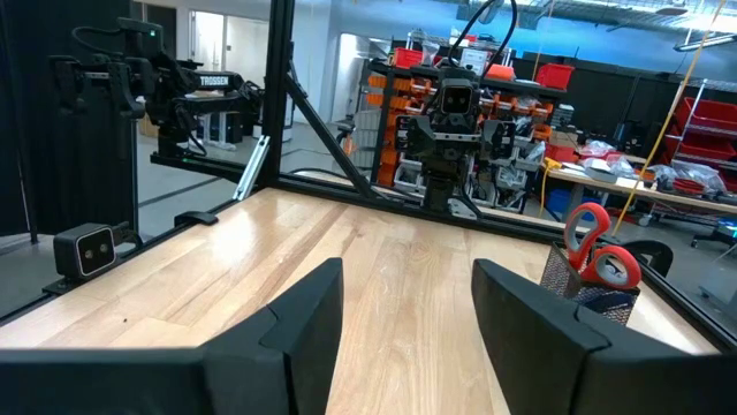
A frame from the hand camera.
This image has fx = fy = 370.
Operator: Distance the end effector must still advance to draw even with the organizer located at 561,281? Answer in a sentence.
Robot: Looking down the gripper's axis, the fingertips are behind the organizer located at 561,281 by 0.247m.
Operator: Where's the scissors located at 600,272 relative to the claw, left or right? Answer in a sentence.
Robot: Horizontally, the scissors located at 600,272 is offset from the gripper to the right.
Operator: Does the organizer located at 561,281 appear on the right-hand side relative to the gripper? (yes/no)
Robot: yes
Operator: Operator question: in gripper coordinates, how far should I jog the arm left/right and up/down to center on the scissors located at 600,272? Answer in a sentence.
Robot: Aligning the claw with the scissors located at 600,272 in the gripper's frame takes 0.198m to the right and 0.116m down.
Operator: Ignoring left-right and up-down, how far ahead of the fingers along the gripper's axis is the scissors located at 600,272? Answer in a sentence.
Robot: Along the gripper's pointing direction, the scissors located at 600,272 lies ahead of the fingertips by 0.199m.
